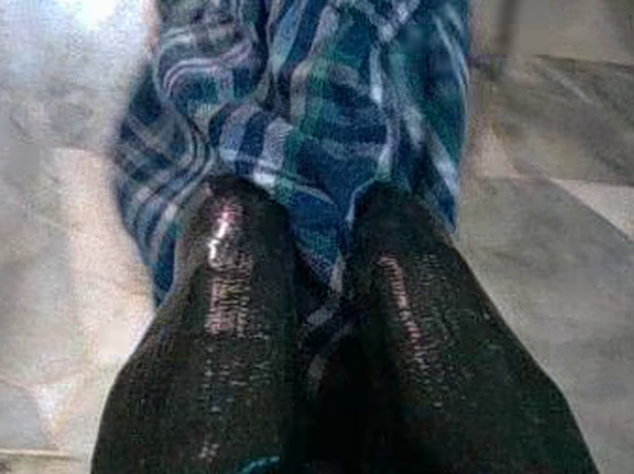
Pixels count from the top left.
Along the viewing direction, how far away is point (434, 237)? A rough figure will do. Approximately 0.08 meters.
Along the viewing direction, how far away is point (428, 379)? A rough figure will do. Approximately 0.07 meters.
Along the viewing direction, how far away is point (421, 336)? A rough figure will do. Approximately 0.07 meters.
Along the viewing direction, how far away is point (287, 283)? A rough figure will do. Approximately 0.07 meters.
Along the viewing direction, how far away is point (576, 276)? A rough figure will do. Approximately 1.12 meters.
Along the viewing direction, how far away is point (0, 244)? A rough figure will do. Approximately 1.04 meters.
